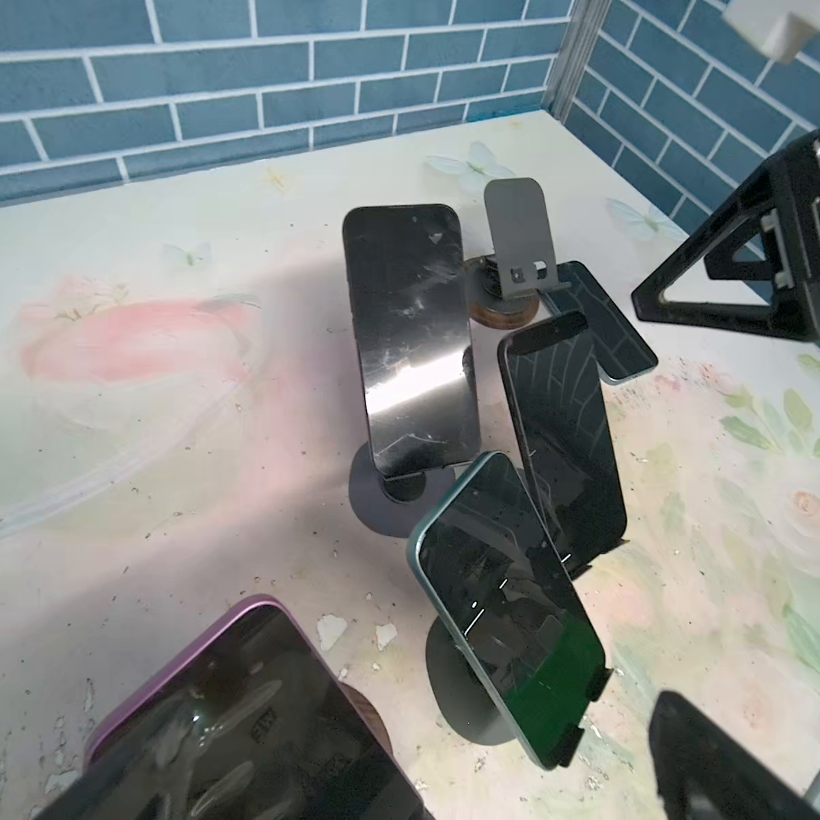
Numbering the items starting from the image's right edge, which gets number 1, the tall glossy black phone seen at [484, 562] or the purple-edged phone seen at [242, 736]?
The tall glossy black phone.
For the tall glossy black phone seen at [484, 562] to have a smaller x coordinate than the purple-edged phone seen at [242, 736], which way must the x-axis increase across the image: left or right?
Left.
